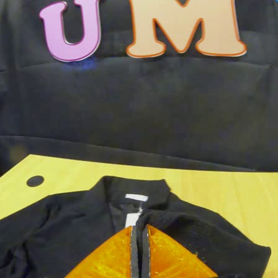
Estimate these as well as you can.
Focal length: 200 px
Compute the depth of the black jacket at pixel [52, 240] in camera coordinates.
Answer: Approx. 0.313 m.
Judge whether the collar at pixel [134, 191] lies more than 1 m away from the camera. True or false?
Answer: False.
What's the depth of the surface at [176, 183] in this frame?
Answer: Approx. 0.491 m.
